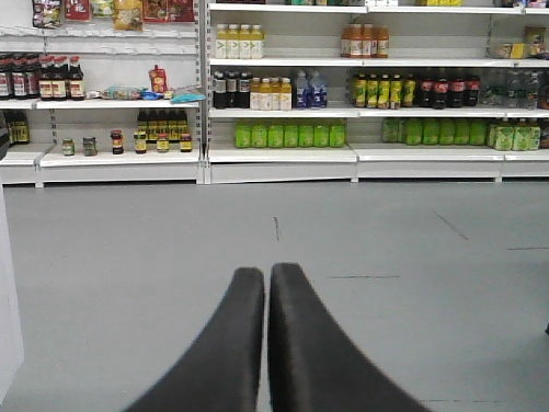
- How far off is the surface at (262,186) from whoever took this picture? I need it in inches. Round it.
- Somewhere near 122 in.
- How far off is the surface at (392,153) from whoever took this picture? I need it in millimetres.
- The camera is 3256 mm from the surface at (392,153).
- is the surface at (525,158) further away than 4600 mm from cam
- No.
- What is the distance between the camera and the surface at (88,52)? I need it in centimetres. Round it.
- That's 313 cm.
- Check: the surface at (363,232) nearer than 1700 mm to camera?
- No.
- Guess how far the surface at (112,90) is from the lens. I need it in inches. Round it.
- Somewhere near 118 in.
